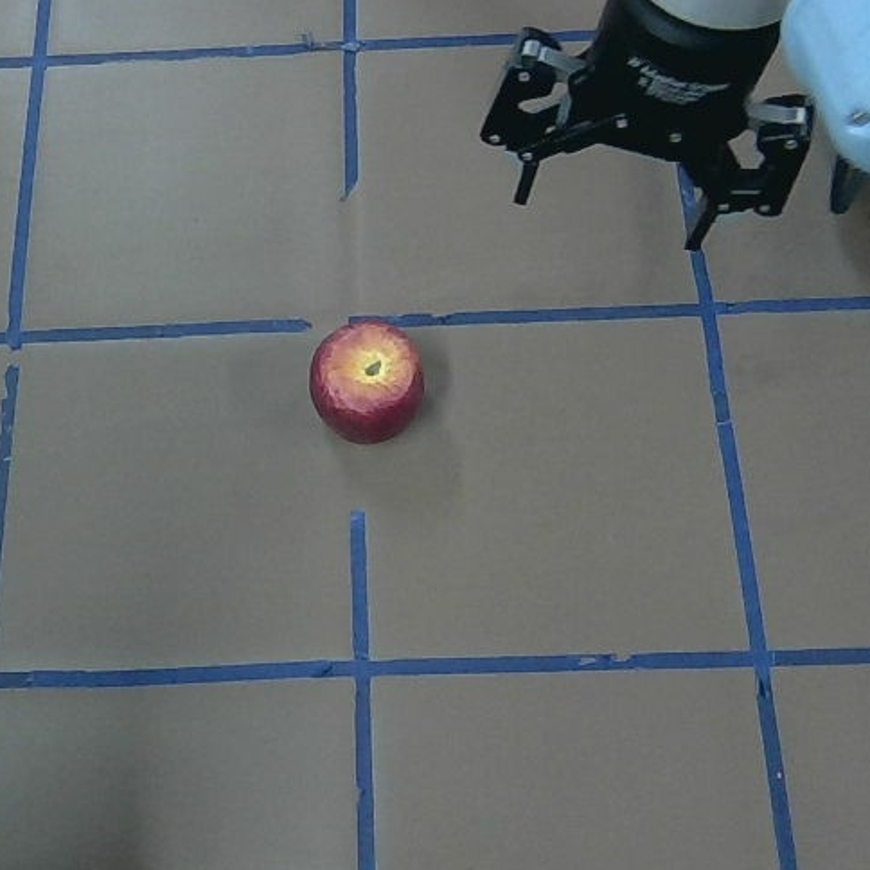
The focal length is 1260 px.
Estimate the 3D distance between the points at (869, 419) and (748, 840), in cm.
28.3
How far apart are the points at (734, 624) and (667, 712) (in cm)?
7.1
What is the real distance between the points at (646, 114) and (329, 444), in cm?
36.9
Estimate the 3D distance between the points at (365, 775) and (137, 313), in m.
0.353
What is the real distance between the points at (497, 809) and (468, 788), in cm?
2.1
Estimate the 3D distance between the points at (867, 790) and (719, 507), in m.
0.185
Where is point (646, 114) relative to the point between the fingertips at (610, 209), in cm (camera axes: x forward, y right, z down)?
-12.0, -1.1, -2.9
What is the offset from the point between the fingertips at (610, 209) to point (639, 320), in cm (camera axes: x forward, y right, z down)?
20.2, 6.5, 5.6
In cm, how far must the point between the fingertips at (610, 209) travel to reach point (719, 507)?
25.5
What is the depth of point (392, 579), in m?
0.803
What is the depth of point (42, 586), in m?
0.817
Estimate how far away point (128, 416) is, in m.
0.866
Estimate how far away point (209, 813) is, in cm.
75.3
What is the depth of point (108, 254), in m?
0.916
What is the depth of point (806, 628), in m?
0.779
